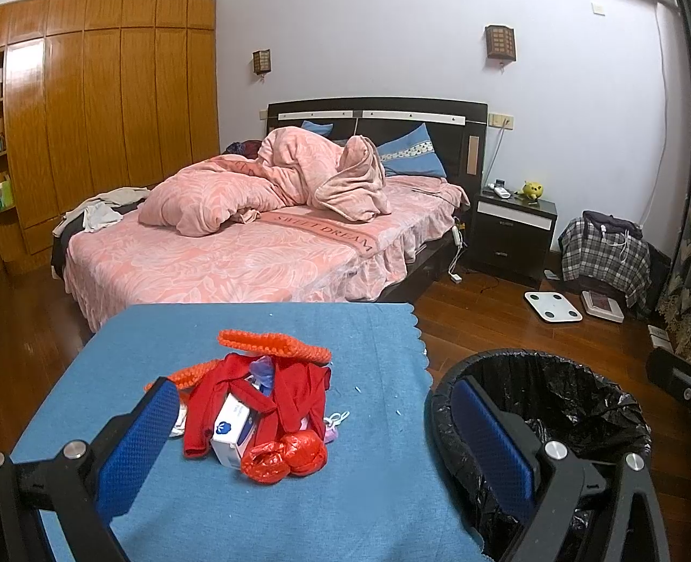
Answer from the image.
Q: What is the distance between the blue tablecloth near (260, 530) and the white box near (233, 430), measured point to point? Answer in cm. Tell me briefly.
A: From the blue tablecloth near (260, 530) to the white box near (233, 430) it is 10.7 centimeters.
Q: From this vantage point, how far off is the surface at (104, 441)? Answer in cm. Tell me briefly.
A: The surface at (104, 441) is at a depth of 6.2 centimeters.
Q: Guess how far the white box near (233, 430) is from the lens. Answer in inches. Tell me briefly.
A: Measured from the camera, the white box near (233, 430) is 11.5 inches away.
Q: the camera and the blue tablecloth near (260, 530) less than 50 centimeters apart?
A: yep
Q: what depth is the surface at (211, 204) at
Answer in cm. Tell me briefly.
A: The surface at (211, 204) sits 103.9 centimeters from the camera.
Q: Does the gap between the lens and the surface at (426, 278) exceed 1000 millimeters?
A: yep
